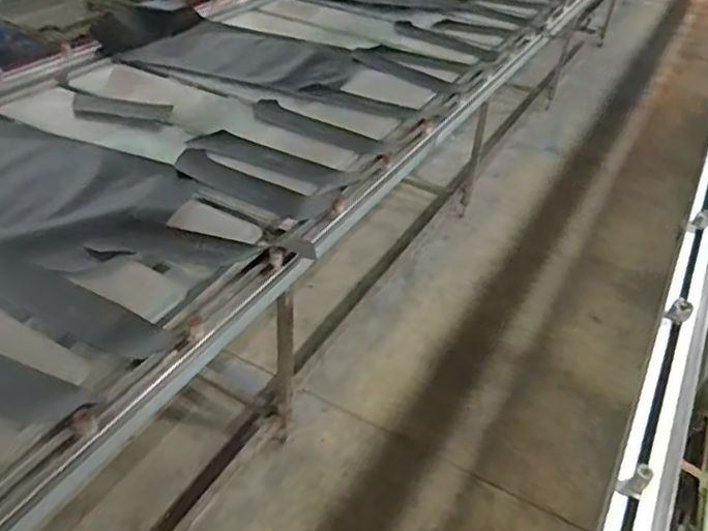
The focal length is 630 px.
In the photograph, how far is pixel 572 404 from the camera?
205.4 cm

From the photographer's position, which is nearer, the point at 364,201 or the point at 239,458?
the point at 364,201

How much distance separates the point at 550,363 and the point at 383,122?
0.958m

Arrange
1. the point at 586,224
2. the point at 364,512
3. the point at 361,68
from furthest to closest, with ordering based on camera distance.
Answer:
the point at 586,224, the point at 361,68, the point at 364,512

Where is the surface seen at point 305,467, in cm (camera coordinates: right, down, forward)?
(-13.3, 55.8, 176.2)

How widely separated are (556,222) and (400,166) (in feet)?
4.059

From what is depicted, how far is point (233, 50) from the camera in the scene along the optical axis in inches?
81.42

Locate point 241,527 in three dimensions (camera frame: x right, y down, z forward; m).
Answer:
(-0.276, 0.642, 1.564)

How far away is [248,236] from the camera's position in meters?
1.295

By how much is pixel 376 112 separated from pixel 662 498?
1.278 meters

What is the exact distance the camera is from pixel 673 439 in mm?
928

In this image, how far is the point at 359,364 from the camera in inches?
82.34

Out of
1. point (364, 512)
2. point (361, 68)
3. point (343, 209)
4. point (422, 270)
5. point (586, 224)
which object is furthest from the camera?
point (586, 224)

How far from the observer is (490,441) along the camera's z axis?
70.20 inches

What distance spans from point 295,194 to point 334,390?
73.0 cm

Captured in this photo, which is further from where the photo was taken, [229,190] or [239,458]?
[239,458]

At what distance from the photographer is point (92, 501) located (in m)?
1.579

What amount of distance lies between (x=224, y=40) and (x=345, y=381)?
119.6 centimetres

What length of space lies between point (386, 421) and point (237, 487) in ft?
1.441

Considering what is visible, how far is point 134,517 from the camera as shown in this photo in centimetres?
159.0

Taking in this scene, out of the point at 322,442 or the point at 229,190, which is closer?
the point at 229,190

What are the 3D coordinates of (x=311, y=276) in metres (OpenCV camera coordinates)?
(-0.153, 0.040, 2.260)

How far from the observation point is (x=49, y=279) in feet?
3.665
